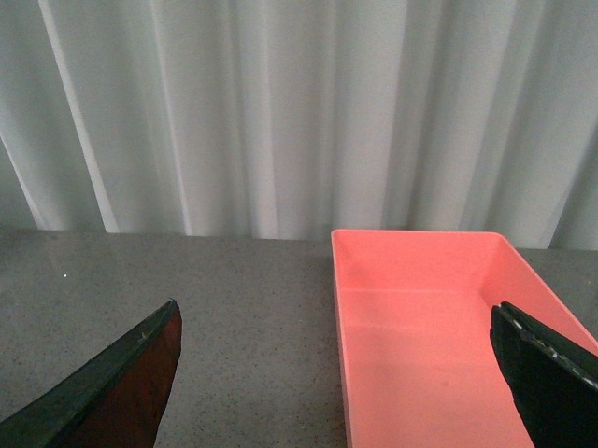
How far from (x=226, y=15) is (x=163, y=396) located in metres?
0.56

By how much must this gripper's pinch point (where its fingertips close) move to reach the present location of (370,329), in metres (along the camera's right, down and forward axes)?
(0.086, 0.110, 0.388)

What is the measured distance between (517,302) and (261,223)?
0.42 meters

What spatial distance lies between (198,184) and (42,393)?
375 mm

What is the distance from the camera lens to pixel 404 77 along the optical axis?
21.71 inches

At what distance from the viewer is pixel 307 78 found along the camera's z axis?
563 mm

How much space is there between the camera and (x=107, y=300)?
21.40 inches

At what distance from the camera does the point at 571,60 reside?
527 mm

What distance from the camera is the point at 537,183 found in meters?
0.62

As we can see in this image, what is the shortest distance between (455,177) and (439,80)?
15.7cm

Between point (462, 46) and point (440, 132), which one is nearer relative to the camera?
point (462, 46)

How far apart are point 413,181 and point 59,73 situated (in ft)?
1.96

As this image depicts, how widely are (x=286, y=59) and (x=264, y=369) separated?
1.393 feet

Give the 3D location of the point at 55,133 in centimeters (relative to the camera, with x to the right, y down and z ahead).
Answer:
(-42.2, -16.4, 63.7)

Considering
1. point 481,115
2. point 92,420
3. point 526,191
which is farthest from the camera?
point 526,191

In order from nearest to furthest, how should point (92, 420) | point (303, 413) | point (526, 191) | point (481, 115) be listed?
point (92, 420) < point (303, 413) < point (481, 115) < point (526, 191)

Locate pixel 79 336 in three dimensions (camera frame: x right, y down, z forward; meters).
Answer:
(-0.286, 0.141, 0.481)

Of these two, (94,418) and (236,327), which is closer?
(94,418)

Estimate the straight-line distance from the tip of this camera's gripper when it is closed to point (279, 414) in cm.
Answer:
33.3

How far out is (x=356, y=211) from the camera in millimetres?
667

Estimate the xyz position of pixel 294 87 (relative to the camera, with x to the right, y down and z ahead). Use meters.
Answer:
(-0.007, -0.215, 0.564)

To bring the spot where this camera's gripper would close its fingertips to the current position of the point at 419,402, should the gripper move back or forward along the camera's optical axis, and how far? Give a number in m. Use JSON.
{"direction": "forward", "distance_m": 0.294}

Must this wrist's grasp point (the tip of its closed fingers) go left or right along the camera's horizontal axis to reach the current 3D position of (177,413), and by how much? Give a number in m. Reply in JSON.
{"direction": "left", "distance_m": 0.136}

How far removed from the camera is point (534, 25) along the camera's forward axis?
51.4cm

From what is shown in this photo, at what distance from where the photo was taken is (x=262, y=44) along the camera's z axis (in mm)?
519

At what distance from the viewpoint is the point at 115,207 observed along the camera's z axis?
0.69 meters

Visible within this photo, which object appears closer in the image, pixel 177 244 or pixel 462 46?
pixel 462 46
